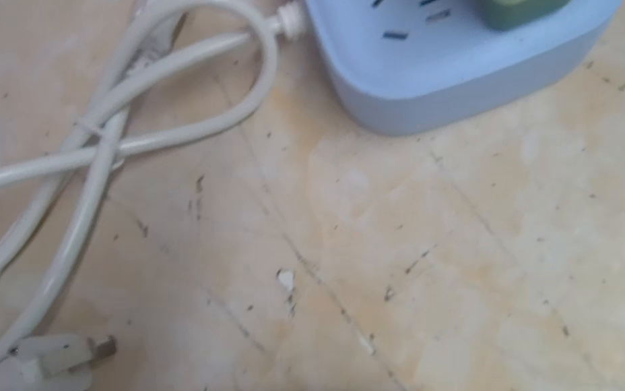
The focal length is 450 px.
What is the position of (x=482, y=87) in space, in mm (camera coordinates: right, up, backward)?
(54, 31, -140)

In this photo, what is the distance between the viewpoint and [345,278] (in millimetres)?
153

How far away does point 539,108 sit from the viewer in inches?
6.11

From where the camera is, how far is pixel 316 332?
0.15 meters

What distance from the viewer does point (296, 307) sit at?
0.504 ft

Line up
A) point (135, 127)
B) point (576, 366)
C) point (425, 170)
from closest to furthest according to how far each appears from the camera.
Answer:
point (576, 366) < point (425, 170) < point (135, 127)

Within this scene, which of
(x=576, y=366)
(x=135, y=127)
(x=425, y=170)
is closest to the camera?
(x=576, y=366)

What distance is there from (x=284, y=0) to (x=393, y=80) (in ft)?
0.24

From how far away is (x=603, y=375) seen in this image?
0.13 m

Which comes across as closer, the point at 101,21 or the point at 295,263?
the point at 295,263

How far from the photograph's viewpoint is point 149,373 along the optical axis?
0.16 meters

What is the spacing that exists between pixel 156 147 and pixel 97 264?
0.04 metres

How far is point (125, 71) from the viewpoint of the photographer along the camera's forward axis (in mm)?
171

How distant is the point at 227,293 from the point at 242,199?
32 mm

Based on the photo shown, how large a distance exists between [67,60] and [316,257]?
13.3 centimetres

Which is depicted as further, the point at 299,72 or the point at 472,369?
the point at 299,72

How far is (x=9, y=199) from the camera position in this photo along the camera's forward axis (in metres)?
0.19

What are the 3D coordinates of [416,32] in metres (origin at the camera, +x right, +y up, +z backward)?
(0.033, 0.046, -0.139)

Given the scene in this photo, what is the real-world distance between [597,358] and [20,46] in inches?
9.75

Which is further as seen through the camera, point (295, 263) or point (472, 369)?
point (295, 263)

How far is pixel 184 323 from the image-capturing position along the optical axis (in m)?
0.16

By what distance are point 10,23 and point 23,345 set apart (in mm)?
133

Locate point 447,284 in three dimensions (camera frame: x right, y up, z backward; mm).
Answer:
(45, -27, -146)
